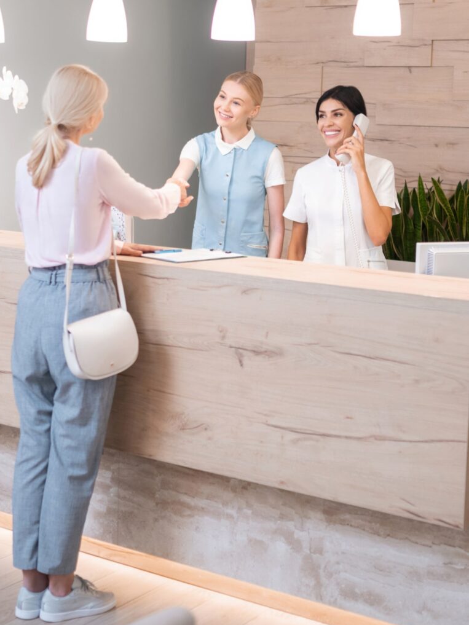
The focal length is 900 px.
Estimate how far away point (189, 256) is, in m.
2.559
